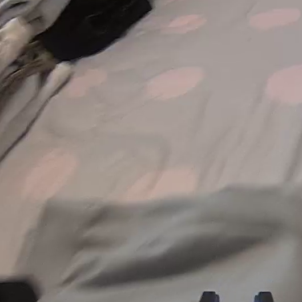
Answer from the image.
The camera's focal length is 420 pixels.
Could you estimate how far the black garment at (98, 10) is from the camera? Round it.
Answer: 65 centimeters.
What's the depth of the spot at (287, 268) in this frame? Round it.
Answer: 20 centimeters.
Can you tell how far the spot at (193, 143) is from the camera? Round it.
Answer: 37 centimeters.
Given 200 centimeters, is the spot at (176, 3) nearer the camera than that? (Y/N)
Answer: Y.
If I'm looking through this camera, how far away is the spot at (200, 233)? Round it.
Answer: 21 centimeters.
What's the distance to the spot at (66, 151) from the camera position? Round it.
Answer: 45 centimeters.
distance from camera to the spot at (67, 284)? Round it.
Answer: 24 centimeters.
How far back from the lens is the spot at (104, 54)? Round it.
Answer: 64 centimeters.
